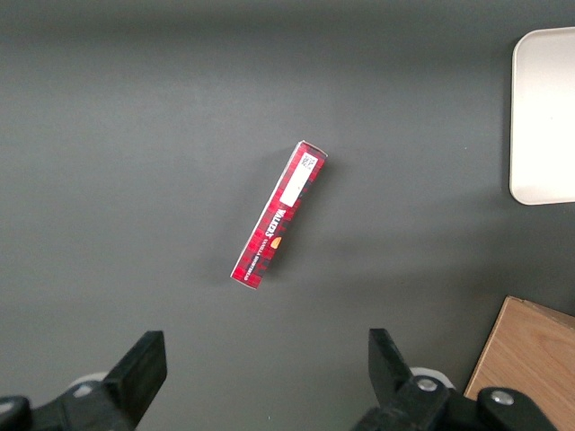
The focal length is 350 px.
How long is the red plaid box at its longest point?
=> Approx. 21.4 cm
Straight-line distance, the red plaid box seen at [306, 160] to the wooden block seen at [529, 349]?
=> Approx. 43.6 cm
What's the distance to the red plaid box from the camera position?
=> Approx. 45.8 cm
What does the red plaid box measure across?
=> Approx. 3.9 cm
